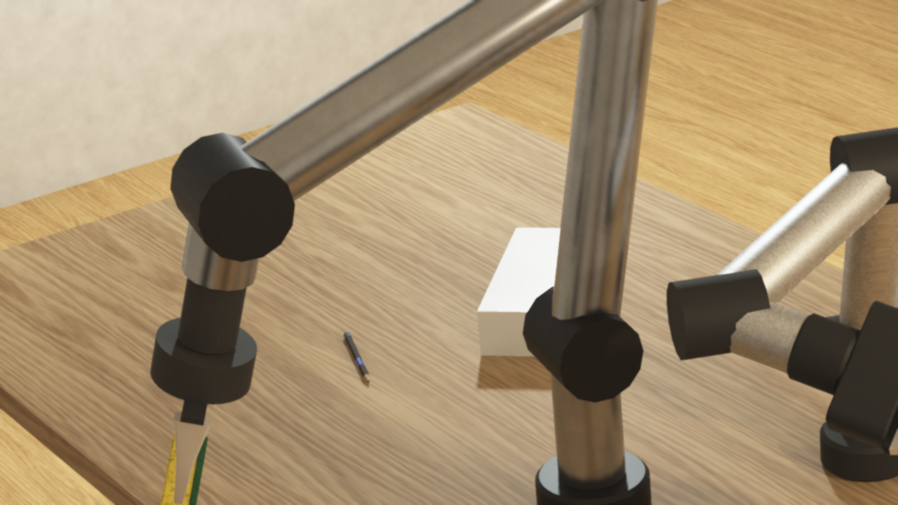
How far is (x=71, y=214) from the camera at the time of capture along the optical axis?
546.9 centimetres

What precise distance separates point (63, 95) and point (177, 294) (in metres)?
2.779

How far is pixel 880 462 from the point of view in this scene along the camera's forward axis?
2311mm

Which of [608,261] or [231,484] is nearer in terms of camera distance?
[608,261]

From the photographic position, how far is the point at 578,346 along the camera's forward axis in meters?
2.208

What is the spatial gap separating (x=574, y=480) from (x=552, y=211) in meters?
0.717

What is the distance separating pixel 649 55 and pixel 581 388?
299mm

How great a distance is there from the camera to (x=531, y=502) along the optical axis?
2.344m

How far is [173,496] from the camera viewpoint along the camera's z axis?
2.142 meters

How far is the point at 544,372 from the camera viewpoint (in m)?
2.584

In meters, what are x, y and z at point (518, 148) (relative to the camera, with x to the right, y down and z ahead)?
(0.086, -0.129, 3.148)

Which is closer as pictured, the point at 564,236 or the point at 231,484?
the point at 564,236

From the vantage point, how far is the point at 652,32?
2.152 m

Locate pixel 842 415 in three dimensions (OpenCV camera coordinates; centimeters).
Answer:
(31.1, 12.9, 200.6)

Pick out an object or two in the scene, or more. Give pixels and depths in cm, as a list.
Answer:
- pencil [356, 356]: 263.9 cm

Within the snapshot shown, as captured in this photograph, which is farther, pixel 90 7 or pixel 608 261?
pixel 90 7

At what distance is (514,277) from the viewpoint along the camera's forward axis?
8.782ft

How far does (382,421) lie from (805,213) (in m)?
0.578
